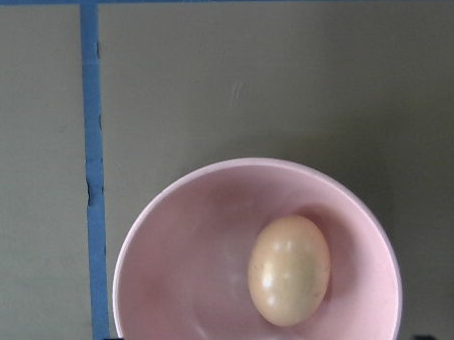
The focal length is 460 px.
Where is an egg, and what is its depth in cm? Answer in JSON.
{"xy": [290, 264], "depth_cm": 22.9}
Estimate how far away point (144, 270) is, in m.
0.23
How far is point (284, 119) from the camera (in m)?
0.26
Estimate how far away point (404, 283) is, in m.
0.27
